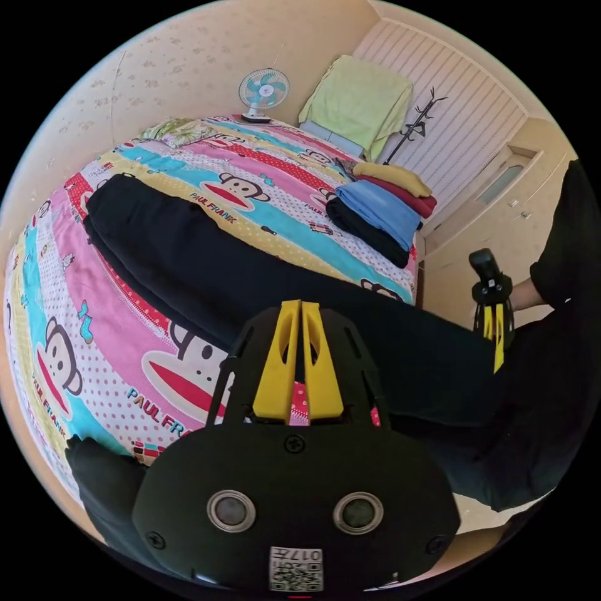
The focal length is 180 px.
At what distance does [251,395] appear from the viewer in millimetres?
65

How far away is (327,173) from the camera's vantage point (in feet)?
2.09

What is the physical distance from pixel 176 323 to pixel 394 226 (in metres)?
0.61

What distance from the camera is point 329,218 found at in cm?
49.3

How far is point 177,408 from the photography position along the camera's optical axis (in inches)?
7.58

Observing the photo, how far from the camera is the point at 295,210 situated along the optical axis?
45.9 cm

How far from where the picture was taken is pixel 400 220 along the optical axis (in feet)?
1.66

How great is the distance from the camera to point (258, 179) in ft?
1.53

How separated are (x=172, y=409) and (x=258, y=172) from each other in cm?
67.3

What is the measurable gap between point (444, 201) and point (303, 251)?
2727 mm

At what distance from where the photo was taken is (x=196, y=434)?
44mm

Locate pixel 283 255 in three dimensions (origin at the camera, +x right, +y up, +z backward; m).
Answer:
(-0.044, 0.110, -0.366)

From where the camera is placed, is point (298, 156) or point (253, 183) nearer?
point (253, 183)

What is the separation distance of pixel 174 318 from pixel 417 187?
2.923 ft

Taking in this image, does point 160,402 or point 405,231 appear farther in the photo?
point 405,231

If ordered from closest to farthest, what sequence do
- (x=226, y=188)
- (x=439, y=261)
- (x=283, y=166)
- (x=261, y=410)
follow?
(x=261, y=410) → (x=226, y=188) → (x=283, y=166) → (x=439, y=261)

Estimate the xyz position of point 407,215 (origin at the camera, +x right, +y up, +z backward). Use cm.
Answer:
(38.3, 34.2, -53.7)

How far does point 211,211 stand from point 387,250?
486 millimetres

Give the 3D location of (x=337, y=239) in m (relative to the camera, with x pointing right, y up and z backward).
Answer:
(0.090, 0.186, -0.458)

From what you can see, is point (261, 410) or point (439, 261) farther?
point (439, 261)

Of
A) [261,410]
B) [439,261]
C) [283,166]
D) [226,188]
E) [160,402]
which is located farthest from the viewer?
[439,261]

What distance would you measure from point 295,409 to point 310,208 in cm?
51.9

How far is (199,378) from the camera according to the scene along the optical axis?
0.22 m
